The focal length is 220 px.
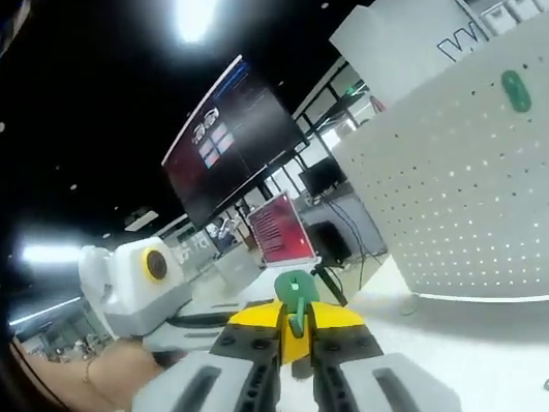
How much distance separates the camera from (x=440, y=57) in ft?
4.819

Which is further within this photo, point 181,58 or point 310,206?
point 310,206

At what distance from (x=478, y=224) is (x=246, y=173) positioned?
0.596 metres

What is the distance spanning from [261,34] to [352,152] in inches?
95.84

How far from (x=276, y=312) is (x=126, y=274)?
10.4 centimetres

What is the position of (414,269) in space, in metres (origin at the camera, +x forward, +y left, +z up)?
(0.354, -0.271, -0.128)

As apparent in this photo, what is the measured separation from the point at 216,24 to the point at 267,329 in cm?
234.2

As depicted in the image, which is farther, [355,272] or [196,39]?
[355,272]

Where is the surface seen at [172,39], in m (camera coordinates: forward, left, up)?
(1.398, 0.976, 1.483)

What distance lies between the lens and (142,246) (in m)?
0.139

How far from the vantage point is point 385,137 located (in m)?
0.273

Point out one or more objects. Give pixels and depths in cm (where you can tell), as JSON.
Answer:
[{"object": "green hook assembly", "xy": [294, 296], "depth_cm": 12.9}, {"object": "pegboard", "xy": [487, 195]}, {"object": "table", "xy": [465, 360]}, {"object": "mounted green hook", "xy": [512, 90]}, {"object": "wall screen", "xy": [229, 138], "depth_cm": 64.9}]

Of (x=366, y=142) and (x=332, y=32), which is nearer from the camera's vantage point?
(x=366, y=142)

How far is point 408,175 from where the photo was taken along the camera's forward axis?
27.2 cm

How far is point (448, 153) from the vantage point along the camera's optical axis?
7.93 inches

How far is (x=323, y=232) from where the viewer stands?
2630mm

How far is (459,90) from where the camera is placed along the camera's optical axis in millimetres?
147

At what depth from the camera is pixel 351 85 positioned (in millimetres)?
3292
